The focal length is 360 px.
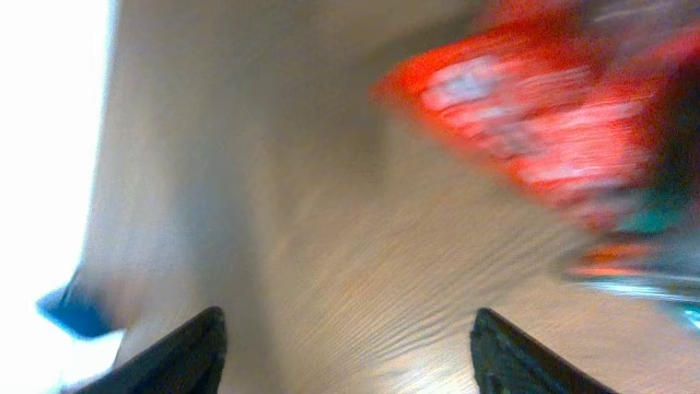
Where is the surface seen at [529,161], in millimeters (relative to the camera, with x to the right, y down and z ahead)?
(86, -16, 166)

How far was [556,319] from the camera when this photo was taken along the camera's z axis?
0.196 metres

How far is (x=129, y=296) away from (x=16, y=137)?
0.249m

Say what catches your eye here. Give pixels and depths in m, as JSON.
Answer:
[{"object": "blurred red packet", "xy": [525, 109], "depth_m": 0.150}]

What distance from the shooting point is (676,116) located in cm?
14.0

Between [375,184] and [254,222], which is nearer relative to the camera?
[375,184]

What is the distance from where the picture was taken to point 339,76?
0.759ft

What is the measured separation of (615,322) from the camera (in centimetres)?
18.1

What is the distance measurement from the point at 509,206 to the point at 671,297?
0.079m

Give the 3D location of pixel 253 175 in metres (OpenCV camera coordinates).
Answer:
(-0.079, -0.017, 0.301)

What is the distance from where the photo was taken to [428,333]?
245 millimetres

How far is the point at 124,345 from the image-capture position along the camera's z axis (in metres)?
0.574

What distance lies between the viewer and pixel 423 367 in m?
0.255

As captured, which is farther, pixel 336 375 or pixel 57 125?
pixel 57 125

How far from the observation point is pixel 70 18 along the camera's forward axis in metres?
0.334

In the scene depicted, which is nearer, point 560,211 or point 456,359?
point 560,211

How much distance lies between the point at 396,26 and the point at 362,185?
0.100m

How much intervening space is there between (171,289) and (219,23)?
0.318m
